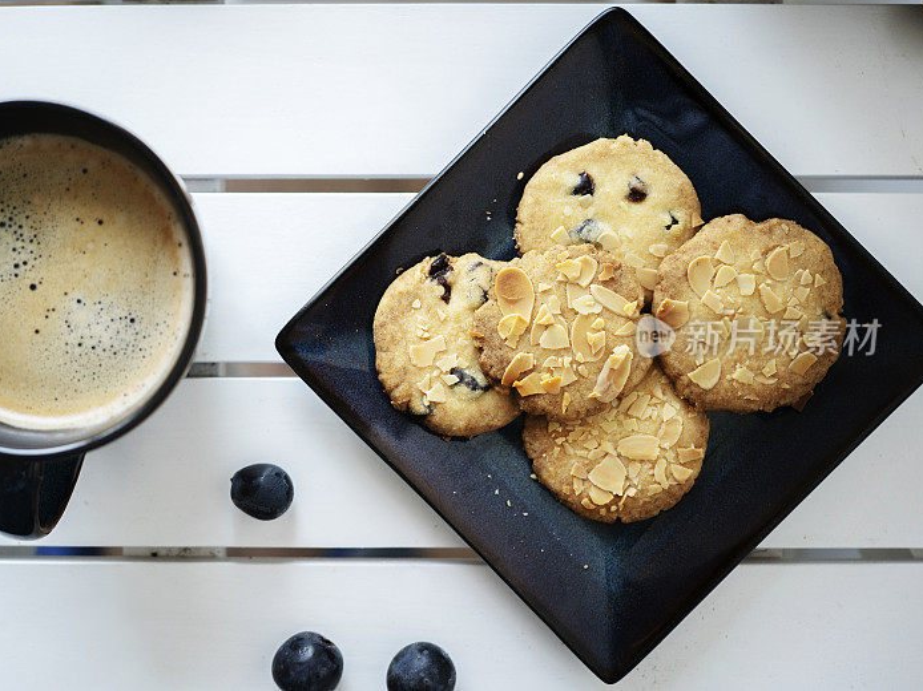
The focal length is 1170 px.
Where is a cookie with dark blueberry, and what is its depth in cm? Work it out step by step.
Pixel: (611, 203)
Edge pixels: (522, 198), (700, 209)
Size in the image = √((700 - 522)² + (209 - 198)²) = 178 px
True size ≈ 5.5 cm
Distance = focal length × true size / size in the image = 1170 × 5.5 / 178 = 36.2 cm
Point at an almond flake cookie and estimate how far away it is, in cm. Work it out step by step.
Pixel: (750, 314)
Edge pixels: (724, 409), (776, 218)
Size in the image = √((776 - 724)² + (409 - 218)²) = 198 px
True size ≈ 6.0 cm
Distance = focal length × true size / size in the image = 1170 × 6.0 / 198 = 35.5 cm
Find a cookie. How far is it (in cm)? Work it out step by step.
Pixel: (623, 453)
Edge pixels: (536, 476), (708, 432)
Size in the image = √((708 - 536)² + (476 - 432)²) = 178 px
True size ≈ 5.4 cm
Distance = focal length × true size / size in the image = 1170 × 5.4 / 178 = 35.5 cm
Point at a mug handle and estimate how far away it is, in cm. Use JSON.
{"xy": [29, 493], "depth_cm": 32.2}
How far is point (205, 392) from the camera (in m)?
0.381
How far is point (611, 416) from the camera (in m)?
0.356
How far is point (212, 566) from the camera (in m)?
0.382
